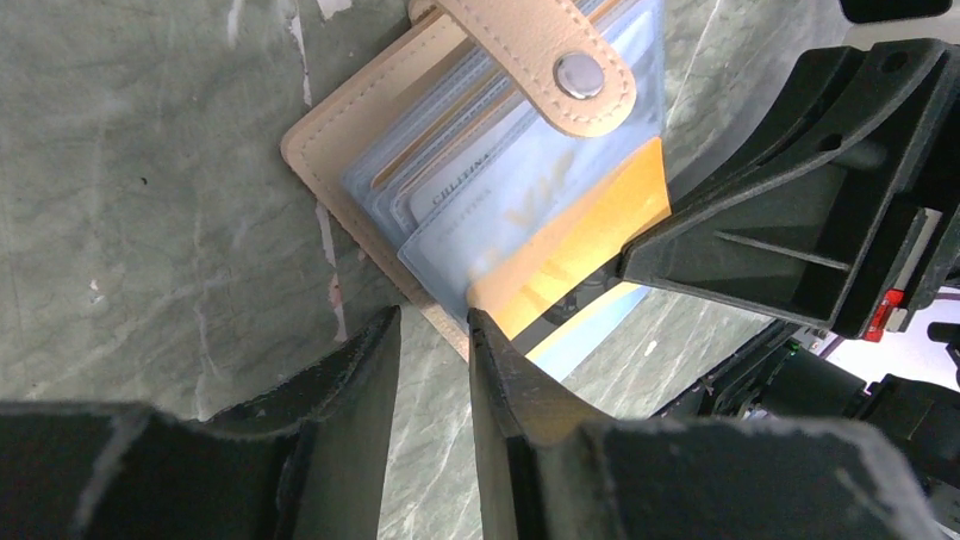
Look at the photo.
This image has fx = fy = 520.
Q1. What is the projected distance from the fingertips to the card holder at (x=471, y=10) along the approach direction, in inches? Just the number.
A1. 0.9

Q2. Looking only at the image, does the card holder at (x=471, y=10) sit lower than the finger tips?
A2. no

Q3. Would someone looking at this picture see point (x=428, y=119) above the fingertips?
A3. yes

